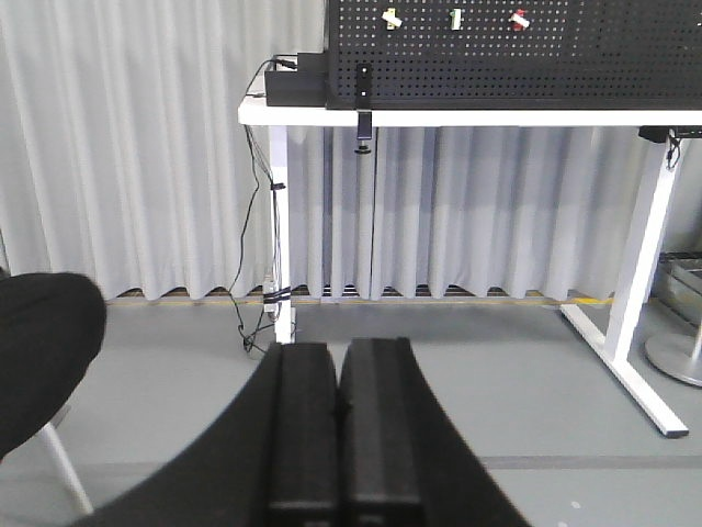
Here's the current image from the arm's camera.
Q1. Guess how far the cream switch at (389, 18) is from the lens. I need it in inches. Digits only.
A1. 40.7

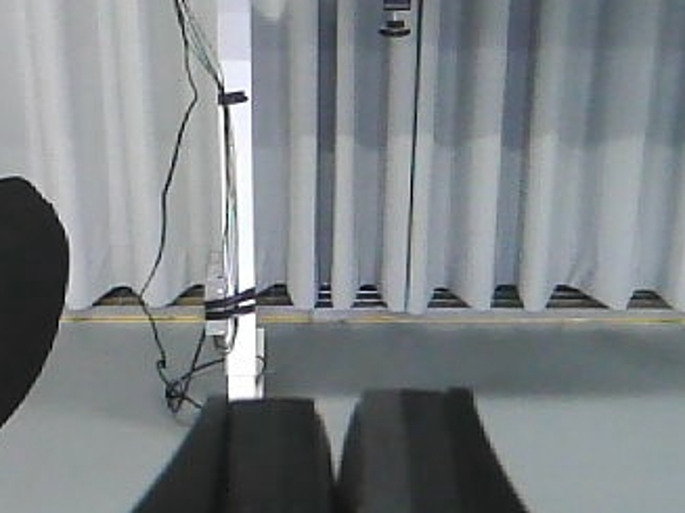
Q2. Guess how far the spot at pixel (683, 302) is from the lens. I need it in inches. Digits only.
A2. 82.0

